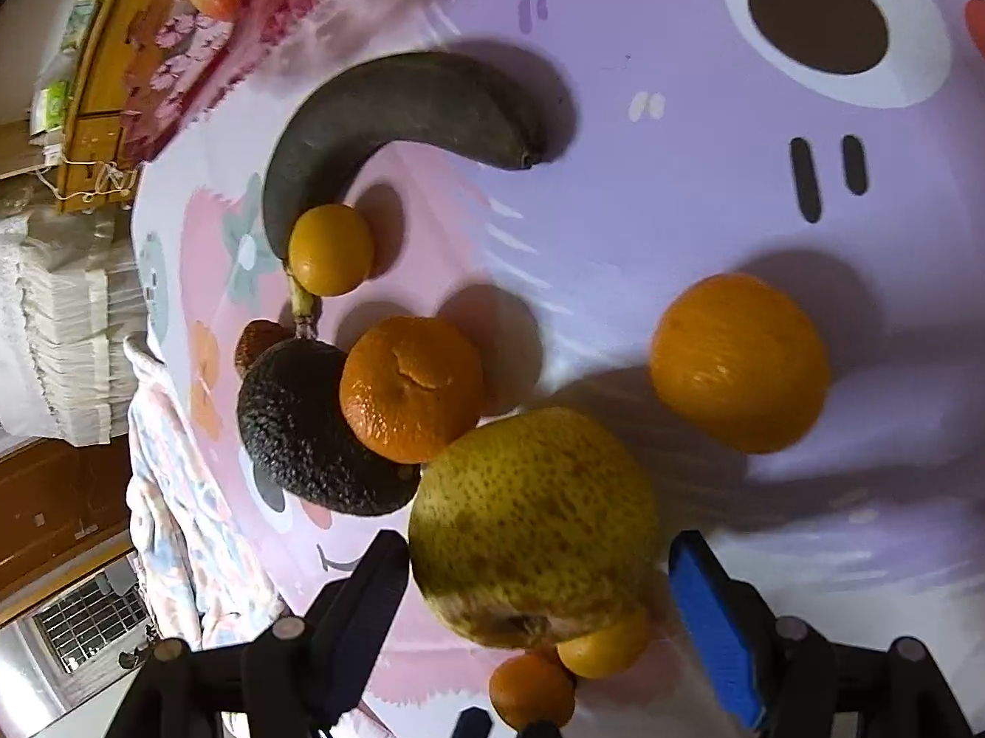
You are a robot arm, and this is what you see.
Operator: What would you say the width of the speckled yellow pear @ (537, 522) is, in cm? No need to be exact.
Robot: 6
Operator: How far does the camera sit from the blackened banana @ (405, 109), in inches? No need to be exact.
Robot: 4
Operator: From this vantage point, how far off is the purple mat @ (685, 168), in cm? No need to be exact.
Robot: 10
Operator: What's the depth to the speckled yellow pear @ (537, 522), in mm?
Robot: 95
